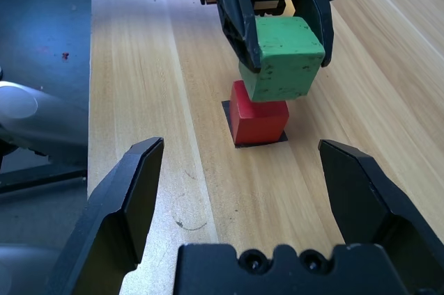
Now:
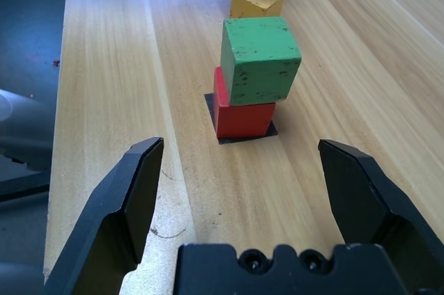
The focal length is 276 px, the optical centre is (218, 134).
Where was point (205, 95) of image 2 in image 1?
[223, 102]
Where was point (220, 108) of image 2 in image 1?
[239, 118]
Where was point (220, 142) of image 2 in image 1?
[236, 146]
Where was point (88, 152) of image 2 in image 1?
[119, 152]
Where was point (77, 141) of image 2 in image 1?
[109, 142]
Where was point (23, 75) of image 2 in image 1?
[33, 67]
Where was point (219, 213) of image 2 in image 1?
[236, 210]
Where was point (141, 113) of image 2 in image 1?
[164, 118]
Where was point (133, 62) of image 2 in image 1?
[156, 70]
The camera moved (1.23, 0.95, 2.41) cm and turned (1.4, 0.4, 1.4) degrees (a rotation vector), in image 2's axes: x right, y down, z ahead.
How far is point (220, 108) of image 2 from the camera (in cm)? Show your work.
Match in image 1: (239, 118)
Lens distortion: small
Without the rotation = (239, 118) rotated by (-1.4, -0.4, -1.4) degrees = (237, 124)
Disparity in x = 237 - 220 = 17 px
Pixels from centre = 237 - 218 = 19 px
Depth = (focal length · move right - pixels from centre · move ahead) / disparity = (276 · 1.23 - 19 · 2.41) / 17 = (339.48 - 45.79) / 17 = 293.69 / 17 = 17.3 cm
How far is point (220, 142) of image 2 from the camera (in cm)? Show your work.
Match in image 1: (236, 146)
Lens distortion: small
Without the rotation = (236, 146) rotated by (-1.4, -0.4, -1.4) degrees = (234, 152)
Disparity in x = 234 - 220 = 14 px
Pixels from centre = 234 - 218 = 16 px
Depth = (focal length · move right - pixels from centre · move ahead) / disparity = (276 · 1.23 - 16 · 2.41) / 14 = (339.48 - 38.56) / 14 = 300.92 / 14 = 21.5 cm
